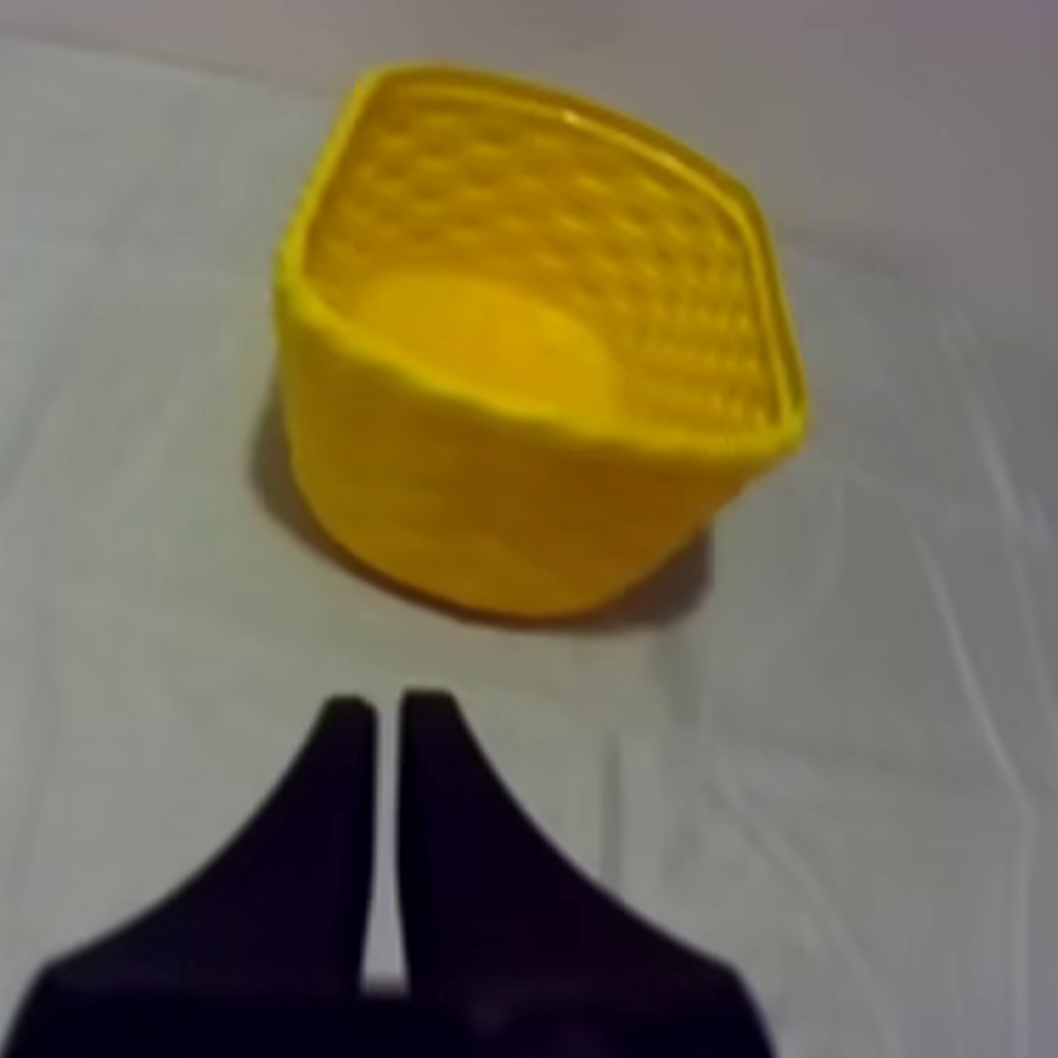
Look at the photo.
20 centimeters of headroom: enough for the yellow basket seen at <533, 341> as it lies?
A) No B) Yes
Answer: B)
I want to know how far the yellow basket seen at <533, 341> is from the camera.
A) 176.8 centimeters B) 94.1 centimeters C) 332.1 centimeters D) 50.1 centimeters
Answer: D)
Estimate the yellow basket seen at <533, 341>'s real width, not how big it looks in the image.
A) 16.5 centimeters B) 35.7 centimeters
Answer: A)
